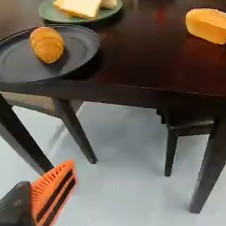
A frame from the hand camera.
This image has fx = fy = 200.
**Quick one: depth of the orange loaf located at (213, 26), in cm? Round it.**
45

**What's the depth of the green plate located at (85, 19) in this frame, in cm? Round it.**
62

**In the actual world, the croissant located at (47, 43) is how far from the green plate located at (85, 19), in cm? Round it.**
20

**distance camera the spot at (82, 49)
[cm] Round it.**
51

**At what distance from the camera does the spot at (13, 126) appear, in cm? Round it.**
74

